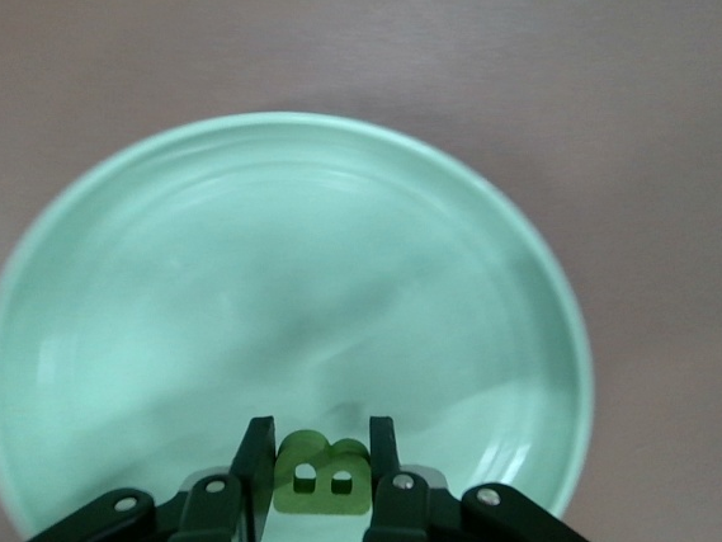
What's the z-distance of pixel [135, 416] from the camera in mm? A rough figure will do. -> 181 millimeters.
Is pixel [462, 395] more than 80 millimeters from where the picture was taken? (yes/no) -> Yes.
Range to pixel [154, 196] in mm? A rough figure will do. -> 158 millimeters.
When you look at this picture and think about how far things are from the camera, which would you say is nearer, pixel [676, 522] or pixel [4, 121]? -> Pixel [4, 121].
Tell me how far into the scene pixel [527, 528] sits, measured from the camera. (Unit: mm) A rough figure will do. -> 99 millimeters.
What is the depth value of pixel [361, 220] in mm? A rough figure will do. -> 167 millimeters.
